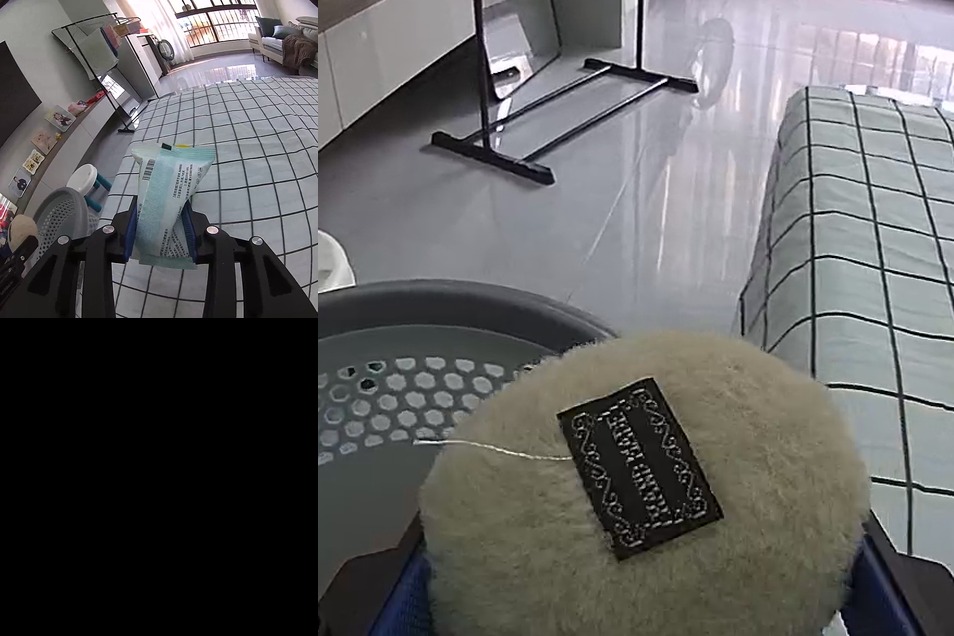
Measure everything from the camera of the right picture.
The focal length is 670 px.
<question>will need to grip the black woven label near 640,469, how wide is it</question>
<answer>1.6 cm</answer>
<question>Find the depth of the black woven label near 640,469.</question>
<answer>9.1 cm</answer>
